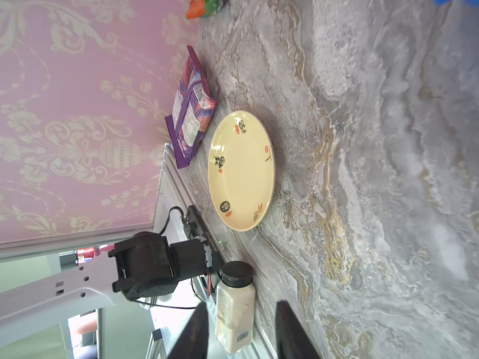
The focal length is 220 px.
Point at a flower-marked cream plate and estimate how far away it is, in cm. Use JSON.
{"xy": [240, 151], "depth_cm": 31.1}
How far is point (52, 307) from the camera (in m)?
0.266
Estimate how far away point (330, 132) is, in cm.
20.2
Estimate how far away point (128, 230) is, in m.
0.689
